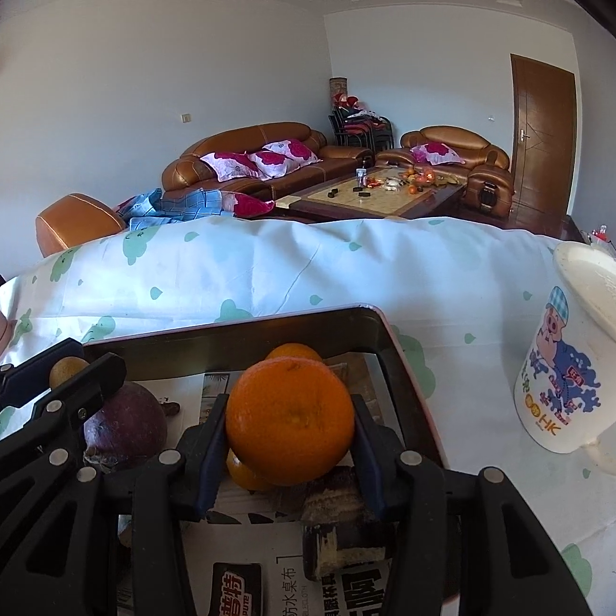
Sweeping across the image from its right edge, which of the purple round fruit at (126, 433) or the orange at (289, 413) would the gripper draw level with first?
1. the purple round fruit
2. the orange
2
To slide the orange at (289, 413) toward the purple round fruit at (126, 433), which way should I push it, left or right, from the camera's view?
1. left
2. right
1
